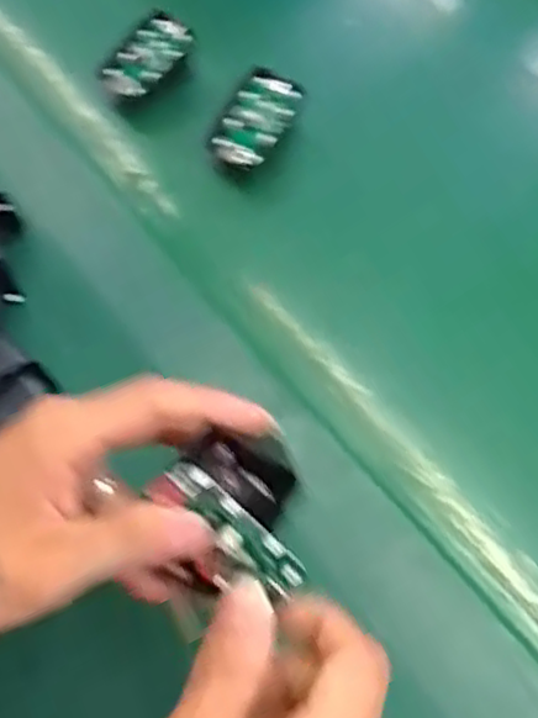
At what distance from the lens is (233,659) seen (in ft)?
0.903

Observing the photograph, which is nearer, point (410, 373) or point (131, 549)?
point (131, 549)

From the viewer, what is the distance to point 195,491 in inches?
11.77

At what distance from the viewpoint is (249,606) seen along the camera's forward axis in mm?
283

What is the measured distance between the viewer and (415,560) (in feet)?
1.378

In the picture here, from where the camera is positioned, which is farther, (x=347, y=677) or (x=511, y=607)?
(x=511, y=607)

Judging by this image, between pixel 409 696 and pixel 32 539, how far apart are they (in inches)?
8.42

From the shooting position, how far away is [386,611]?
414 mm

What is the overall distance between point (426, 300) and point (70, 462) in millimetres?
464

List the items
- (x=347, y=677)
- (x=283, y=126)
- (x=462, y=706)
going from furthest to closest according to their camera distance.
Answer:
1. (x=283, y=126)
2. (x=462, y=706)
3. (x=347, y=677)

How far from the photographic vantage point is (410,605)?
1.356 feet

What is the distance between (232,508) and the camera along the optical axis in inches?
11.58

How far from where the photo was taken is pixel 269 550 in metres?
0.302

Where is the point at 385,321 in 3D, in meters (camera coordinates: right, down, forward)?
(0.100, -0.035, 0.679)

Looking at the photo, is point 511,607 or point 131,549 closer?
point 131,549

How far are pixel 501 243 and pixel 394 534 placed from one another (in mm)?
352

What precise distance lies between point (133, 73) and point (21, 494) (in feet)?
1.119

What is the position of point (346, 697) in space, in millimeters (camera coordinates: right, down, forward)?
(23, 103, 263)

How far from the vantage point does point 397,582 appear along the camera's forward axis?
0.418 meters

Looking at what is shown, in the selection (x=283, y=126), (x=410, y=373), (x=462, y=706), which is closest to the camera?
(x=462, y=706)

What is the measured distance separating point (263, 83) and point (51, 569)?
13.43 inches

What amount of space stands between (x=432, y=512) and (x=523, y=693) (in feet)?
0.281

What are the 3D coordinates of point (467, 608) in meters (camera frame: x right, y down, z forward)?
(0.095, 0.118, 0.408)
